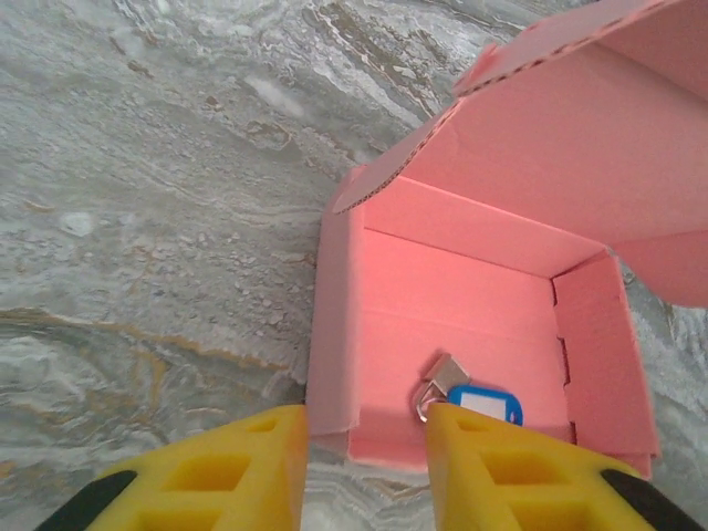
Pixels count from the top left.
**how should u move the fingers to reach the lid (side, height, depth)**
6.4 cm right, 5.2 cm up and 7.1 cm forward

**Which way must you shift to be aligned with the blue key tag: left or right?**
right

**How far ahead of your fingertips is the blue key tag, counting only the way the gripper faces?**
~8.8 cm

